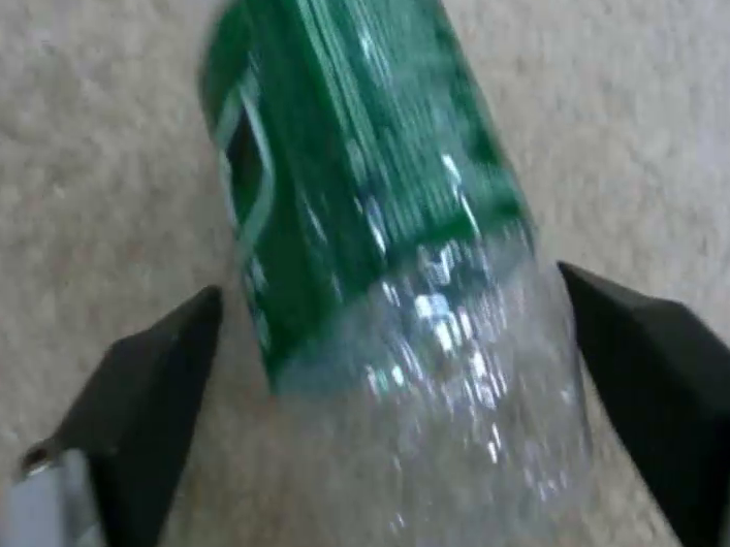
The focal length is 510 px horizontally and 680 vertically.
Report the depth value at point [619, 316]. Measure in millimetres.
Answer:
113 millimetres
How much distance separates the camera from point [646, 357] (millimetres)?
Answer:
104 millimetres
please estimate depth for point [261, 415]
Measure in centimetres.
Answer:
12.3 centimetres
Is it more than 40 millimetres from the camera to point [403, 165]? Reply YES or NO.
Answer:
YES
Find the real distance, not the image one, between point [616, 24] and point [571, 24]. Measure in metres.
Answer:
0.022 metres
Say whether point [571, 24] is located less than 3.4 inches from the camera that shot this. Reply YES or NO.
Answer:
NO
